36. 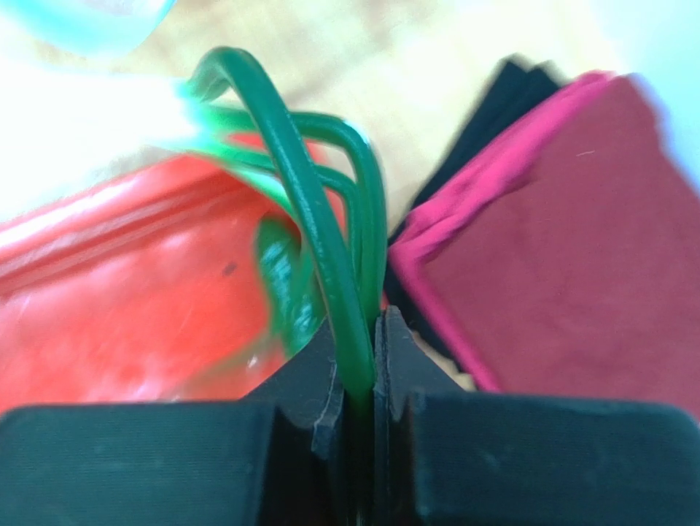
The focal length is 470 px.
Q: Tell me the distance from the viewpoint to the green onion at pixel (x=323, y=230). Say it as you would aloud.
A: eight centimetres
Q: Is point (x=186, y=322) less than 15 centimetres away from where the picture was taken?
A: no
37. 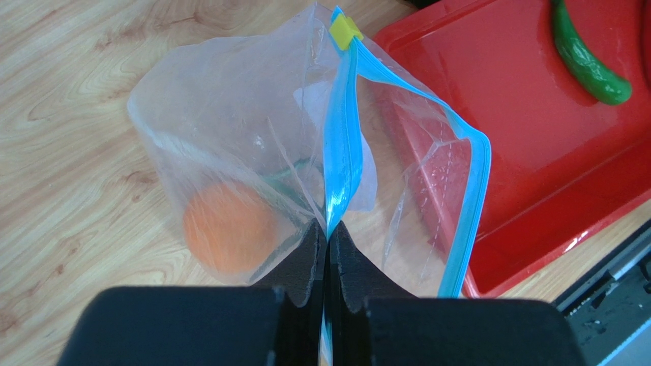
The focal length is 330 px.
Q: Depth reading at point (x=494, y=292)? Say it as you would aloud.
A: thirty-five centimetres
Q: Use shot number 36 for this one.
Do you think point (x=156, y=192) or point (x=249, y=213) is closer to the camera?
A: point (x=156, y=192)
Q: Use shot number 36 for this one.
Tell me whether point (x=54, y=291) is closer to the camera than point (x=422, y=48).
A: yes
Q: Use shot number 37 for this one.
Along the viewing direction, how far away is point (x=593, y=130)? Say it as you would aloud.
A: forty-four centimetres
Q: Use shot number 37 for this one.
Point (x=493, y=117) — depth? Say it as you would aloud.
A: forty centimetres
